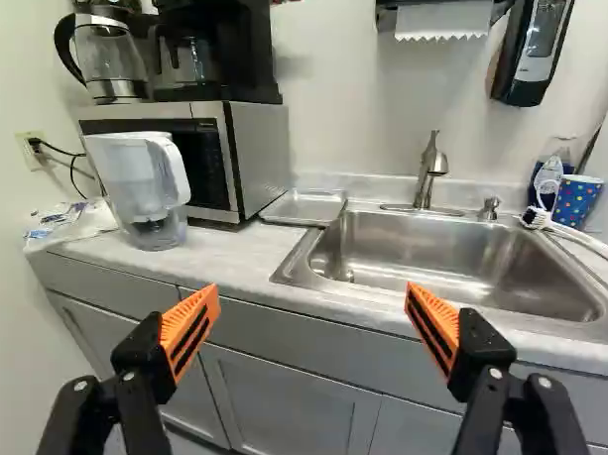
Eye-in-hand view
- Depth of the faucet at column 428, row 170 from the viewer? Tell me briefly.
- Somewhere near 21.3 inches.
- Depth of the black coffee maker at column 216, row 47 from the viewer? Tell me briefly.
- Somewhere near 25.4 inches.
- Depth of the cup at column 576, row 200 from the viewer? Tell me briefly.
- Somewhere near 22.0 inches.
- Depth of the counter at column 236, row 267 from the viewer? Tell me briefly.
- Somewhere near 19.9 inches.
